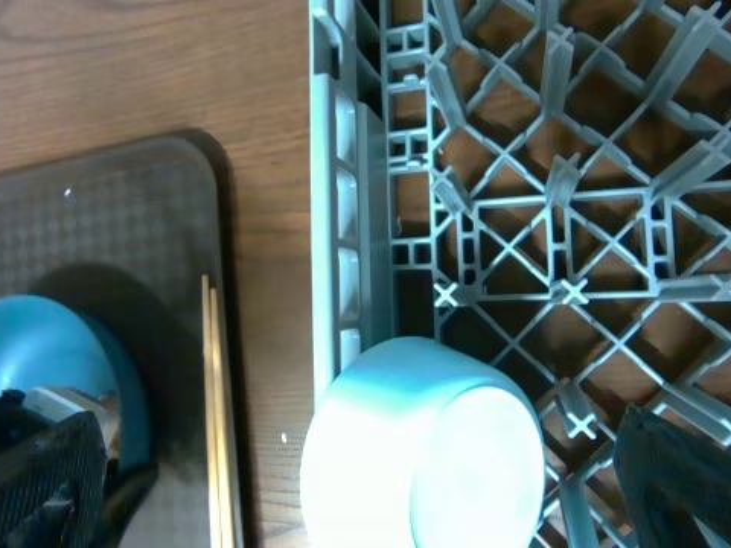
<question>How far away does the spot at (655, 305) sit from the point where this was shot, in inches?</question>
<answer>Roughly 10.1 in.</answer>
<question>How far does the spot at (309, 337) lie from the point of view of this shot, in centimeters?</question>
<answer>Maybe 33.2 cm.</answer>
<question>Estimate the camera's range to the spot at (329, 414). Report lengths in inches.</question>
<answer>The spot at (329, 414) sits about 8.3 in away.</answer>
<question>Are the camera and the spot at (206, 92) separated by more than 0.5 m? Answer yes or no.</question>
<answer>No</answer>
